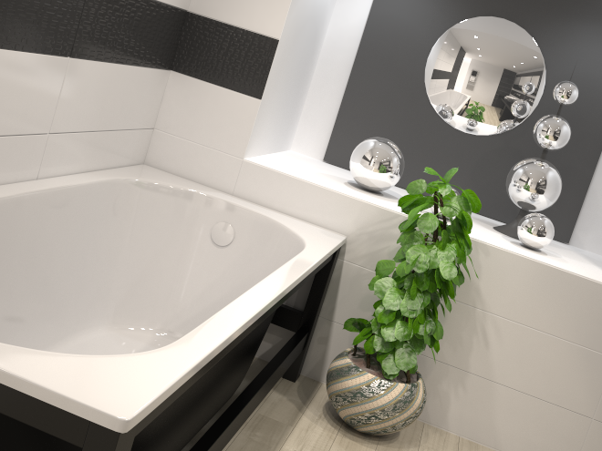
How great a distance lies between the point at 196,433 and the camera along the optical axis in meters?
2.75

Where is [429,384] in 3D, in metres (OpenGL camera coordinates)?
(0.56, -0.70, -3.59)

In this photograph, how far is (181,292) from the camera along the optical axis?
11.7ft

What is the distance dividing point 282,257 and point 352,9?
5.31 feet

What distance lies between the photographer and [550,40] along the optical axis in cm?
403

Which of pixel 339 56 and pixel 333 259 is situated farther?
pixel 339 56

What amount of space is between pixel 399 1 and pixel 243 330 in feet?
8.50

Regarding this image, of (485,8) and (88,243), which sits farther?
(485,8)

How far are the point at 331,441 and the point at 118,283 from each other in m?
1.10

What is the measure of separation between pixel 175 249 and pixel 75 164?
0.63 m

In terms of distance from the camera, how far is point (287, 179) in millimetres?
3607

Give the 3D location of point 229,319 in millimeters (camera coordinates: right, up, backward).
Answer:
(-184, -241, -2117)

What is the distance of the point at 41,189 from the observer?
2790mm

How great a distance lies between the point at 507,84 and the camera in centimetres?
407

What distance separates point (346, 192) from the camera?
11.8 ft

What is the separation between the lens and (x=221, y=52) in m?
3.60

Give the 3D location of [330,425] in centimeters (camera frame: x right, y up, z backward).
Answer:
(12, -80, -331)

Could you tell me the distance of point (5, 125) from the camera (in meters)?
2.59

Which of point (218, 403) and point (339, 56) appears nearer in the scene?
point (218, 403)

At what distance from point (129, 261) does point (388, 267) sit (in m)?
1.09

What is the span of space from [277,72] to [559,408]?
192 cm

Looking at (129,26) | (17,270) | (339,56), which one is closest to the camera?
(17,270)

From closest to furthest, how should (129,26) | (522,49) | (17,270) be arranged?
(17,270)
(129,26)
(522,49)
